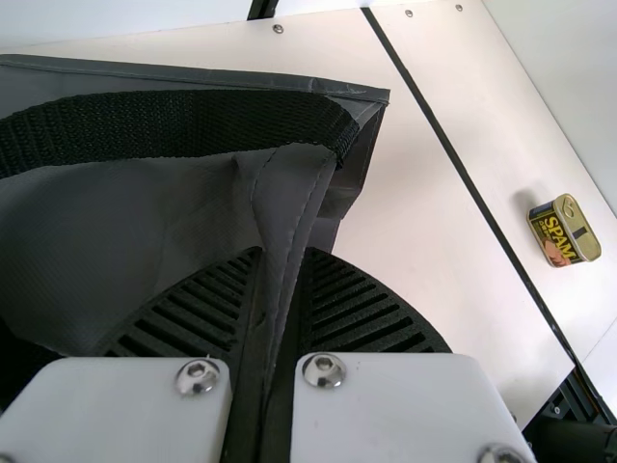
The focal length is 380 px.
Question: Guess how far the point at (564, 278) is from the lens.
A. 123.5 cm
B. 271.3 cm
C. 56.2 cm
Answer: C

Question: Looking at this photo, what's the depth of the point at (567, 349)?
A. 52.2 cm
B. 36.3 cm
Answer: A

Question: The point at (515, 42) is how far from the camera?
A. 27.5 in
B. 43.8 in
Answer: A

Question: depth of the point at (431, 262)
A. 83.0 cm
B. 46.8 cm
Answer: B

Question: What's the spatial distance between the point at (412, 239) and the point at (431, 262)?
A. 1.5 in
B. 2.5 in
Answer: A

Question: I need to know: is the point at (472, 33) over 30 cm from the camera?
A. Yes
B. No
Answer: A

